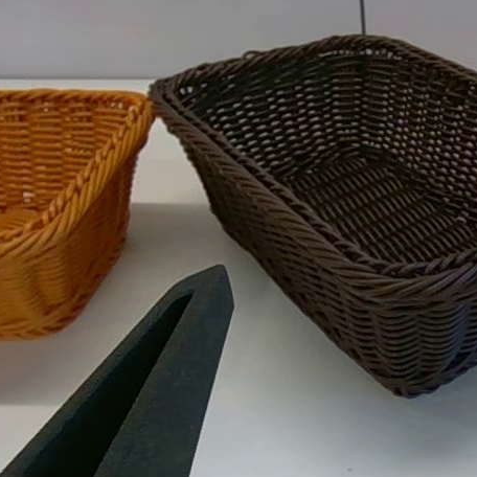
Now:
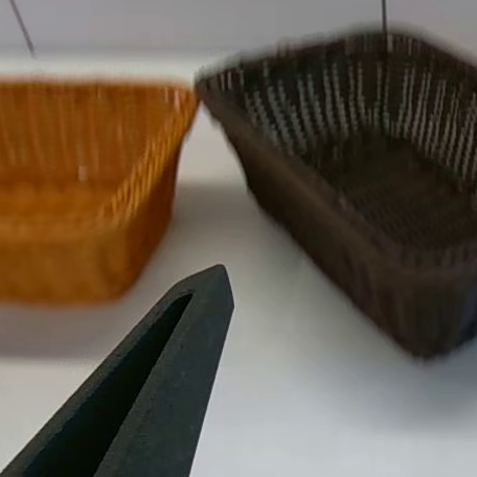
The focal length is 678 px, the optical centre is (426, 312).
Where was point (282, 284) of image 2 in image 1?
[246, 310]
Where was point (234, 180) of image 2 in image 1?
[197, 203]
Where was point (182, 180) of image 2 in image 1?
[137, 201]
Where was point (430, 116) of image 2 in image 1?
[412, 128]
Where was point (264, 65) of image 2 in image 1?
[227, 73]
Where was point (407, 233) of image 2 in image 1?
[388, 253]
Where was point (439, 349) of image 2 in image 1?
[426, 381]
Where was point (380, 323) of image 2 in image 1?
[356, 352]
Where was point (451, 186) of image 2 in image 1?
[436, 202]
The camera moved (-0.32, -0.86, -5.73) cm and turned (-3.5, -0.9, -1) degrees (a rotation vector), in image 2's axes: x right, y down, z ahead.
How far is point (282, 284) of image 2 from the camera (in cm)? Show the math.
Match in image 1: (246, 310)
Lens distortion: small
Corrected for the turn = (246, 310) rotated by (3.5, 0.9, 1) degrees = (257, 266)
Disparity in x = 257 - 282 = -25 px
Pixels from centre = 257 - 426 = -169 px
Depth = (focal length * move right - pixels from centre * move ahead) / disparity = (678 * (-0.32) - (-169) * (-5.73)) / (-25) = (-216.96 - 968.37) / (-25) = -1185.33 / (-25) = 47.4 cm
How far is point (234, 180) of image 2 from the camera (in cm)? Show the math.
Match in image 1: (197, 203)
Lens distortion: small
Corrected for the turn = (197, 203) rotated by (3.5, 0.9, 1) degrees = (208, 157)
Disparity in x = 208 - 234 = -26 px
Pixels from centre = 208 - 426 = -218 px
Depth = (focal length * move right - pixels from centre * move ahead) / disparity = (678 * (-0.32) - (-218) * (-5.73)) / (-26) = (-216.96 - 1249.14) / (-26) = -1466.1 / (-26) = 56.4 cm
